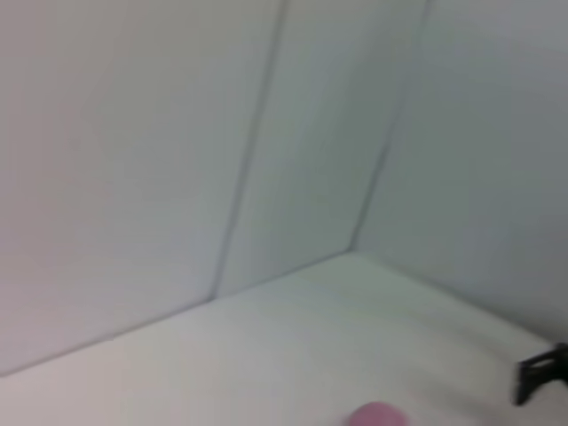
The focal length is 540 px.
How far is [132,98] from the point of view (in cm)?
44.6

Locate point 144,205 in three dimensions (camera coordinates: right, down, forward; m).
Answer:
(-0.125, -0.009, 0.504)

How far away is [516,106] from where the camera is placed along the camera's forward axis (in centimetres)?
83.7

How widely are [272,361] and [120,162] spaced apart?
264mm

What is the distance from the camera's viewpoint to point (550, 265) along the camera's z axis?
838 millimetres

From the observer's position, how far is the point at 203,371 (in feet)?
1.74

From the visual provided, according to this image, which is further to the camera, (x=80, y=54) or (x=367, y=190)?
(x=367, y=190)

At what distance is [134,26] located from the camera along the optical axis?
1.385ft

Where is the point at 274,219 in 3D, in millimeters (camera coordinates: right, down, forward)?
(-4, 6, 709)

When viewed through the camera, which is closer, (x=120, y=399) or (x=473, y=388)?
(x=120, y=399)

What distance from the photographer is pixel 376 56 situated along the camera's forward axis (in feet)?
2.55

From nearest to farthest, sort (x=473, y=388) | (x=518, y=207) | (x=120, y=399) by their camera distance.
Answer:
1. (x=120, y=399)
2. (x=473, y=388)
3. (x=518, y=207)

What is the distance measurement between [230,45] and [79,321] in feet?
0.96

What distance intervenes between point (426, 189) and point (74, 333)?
0.63 metres

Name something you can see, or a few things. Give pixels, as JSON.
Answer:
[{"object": "peach", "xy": [377, 415]}]

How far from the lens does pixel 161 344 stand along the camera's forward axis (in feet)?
1.81

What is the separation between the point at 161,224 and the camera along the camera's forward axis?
0.53m

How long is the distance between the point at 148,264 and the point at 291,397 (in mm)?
191
